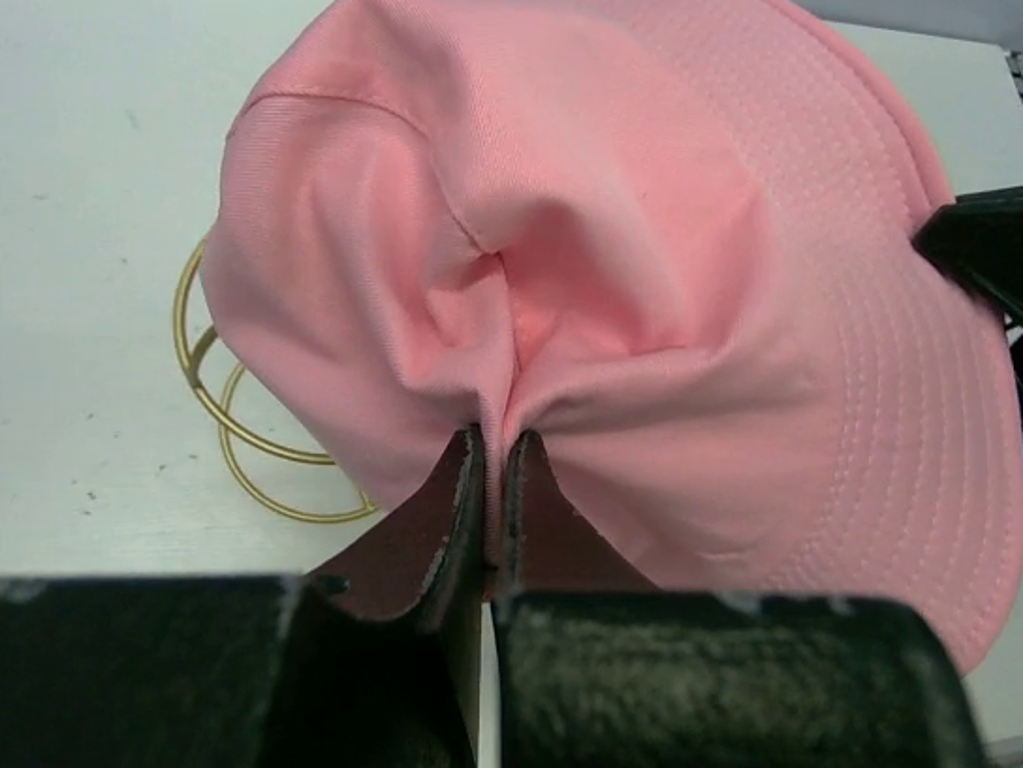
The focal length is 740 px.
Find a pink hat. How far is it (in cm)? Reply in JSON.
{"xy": [566, 187], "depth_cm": 14.2}
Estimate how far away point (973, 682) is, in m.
0.575
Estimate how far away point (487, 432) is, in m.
0.132
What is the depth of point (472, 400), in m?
0.134
